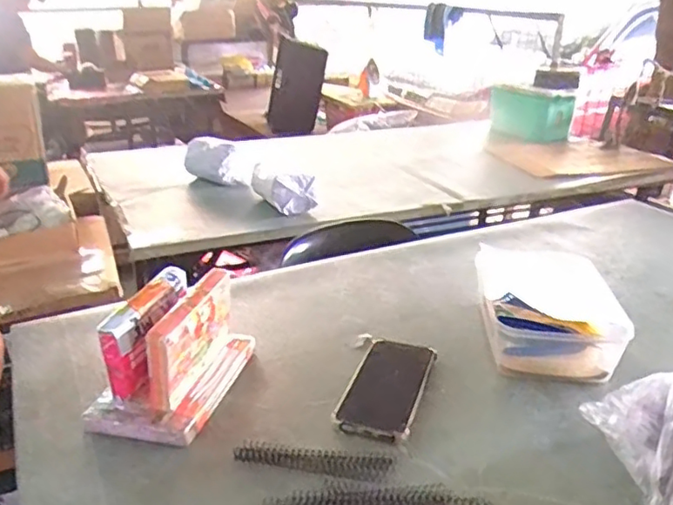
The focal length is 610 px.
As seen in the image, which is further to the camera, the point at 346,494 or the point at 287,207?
the point at 287,207

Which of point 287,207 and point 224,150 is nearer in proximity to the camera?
point 287,207

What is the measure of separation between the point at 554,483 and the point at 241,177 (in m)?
1.581

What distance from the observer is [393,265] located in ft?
3.509

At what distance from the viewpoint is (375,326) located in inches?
33.23

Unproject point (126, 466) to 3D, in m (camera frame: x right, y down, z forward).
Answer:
(-0.211, 0.215, 0.616)

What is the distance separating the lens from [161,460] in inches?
24.35

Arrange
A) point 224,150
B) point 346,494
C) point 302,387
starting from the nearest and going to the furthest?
point 346,494 → point 302,387 → point 224,150

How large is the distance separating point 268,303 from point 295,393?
0.261 meters

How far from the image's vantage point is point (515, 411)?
0.679 metres

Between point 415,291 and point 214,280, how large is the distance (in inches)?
14.27

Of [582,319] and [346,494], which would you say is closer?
[346,494]

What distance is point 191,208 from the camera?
6.390 feet

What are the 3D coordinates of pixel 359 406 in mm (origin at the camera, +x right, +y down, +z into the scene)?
(25, 167, 667)

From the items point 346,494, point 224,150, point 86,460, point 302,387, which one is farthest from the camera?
point 224,150

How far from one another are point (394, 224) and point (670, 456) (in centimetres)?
126.7

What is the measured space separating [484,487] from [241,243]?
3.873ft

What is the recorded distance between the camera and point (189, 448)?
62.1 centimetres

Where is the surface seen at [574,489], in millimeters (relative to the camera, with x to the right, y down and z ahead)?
(221, 221, 570)

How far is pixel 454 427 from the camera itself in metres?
0.652

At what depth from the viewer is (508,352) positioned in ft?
2.421

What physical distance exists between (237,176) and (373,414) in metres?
1.458

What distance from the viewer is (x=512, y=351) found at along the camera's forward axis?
0.738m
